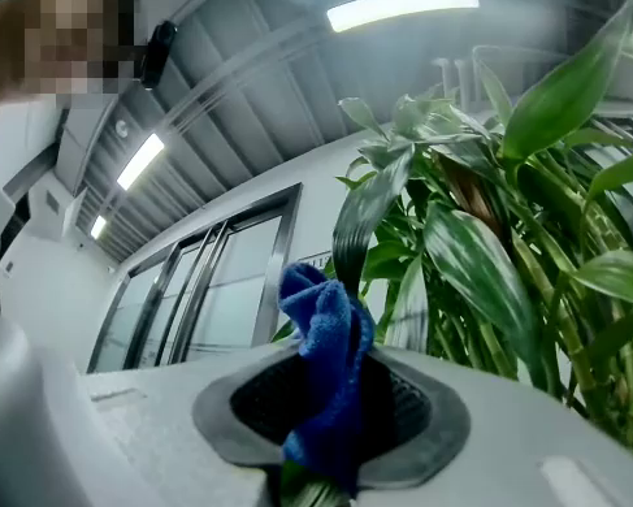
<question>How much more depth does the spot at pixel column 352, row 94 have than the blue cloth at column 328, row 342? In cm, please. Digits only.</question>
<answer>142.1</answer>
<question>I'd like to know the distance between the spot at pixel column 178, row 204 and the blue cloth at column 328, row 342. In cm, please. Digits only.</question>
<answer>344.1</answer>
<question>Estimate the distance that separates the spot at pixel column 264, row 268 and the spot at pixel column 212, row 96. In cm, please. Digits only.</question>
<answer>182.2</answer>
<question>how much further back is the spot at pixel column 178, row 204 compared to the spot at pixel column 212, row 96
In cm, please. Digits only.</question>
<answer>114.7</answer>
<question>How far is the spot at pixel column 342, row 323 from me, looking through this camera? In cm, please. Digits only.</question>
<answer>8.6</answer>
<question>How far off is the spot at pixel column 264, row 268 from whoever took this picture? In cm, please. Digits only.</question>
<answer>120.3</answer>
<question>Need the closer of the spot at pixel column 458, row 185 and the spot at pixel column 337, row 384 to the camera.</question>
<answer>spot at pixel column 337, row 384</answer>
